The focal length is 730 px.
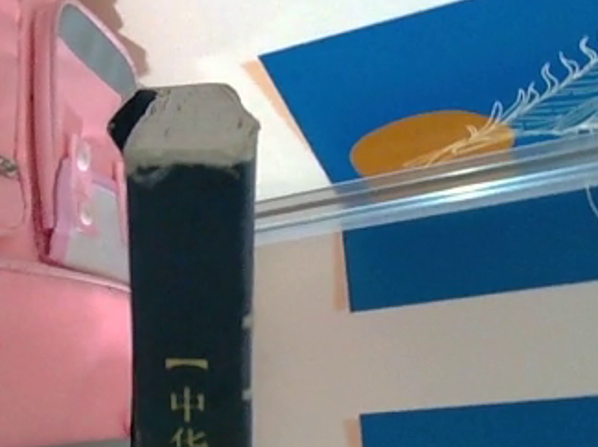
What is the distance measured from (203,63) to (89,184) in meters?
0.23

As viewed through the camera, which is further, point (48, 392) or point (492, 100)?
point (492, 100)

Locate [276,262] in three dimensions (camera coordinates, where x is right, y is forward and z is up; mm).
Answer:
(-27, 851, -45)

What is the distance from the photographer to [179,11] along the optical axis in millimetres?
548

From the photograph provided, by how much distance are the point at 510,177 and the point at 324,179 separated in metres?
0.19

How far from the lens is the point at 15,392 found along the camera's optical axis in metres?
0.31

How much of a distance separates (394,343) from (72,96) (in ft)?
1.57

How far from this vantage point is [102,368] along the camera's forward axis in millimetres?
373

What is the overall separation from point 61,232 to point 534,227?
1.820ft

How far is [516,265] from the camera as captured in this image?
2.560 ft

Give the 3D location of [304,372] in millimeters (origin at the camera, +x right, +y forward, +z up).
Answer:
(5, 791, -162)

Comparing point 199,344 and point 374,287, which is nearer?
point 199,344

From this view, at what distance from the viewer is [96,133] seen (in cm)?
43.7

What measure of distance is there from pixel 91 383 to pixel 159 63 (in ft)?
1.06

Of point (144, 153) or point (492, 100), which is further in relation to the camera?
point (492, 100)

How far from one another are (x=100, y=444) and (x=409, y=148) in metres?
0.50

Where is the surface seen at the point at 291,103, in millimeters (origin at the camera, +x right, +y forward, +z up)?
(-8, 673, 108)

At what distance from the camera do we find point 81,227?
1.279 ft

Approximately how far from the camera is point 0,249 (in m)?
0.33

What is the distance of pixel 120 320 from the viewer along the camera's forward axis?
1.318 feet

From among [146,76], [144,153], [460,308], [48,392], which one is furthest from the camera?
[460,308]

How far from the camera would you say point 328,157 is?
2.516 ft

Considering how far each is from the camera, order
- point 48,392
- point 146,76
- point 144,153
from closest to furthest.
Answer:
point 144,153
point 48,392
point 146,76
